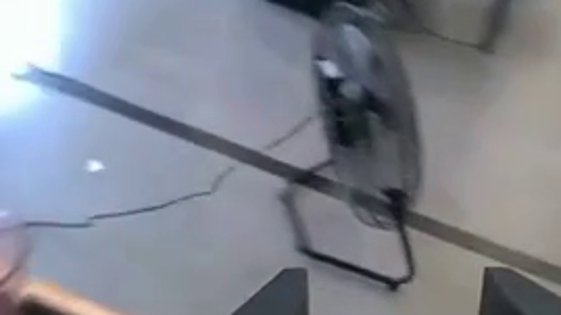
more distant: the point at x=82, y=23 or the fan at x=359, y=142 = The point at x=82, y=23.
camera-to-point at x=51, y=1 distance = 258cm.
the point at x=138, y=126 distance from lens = 204cm.
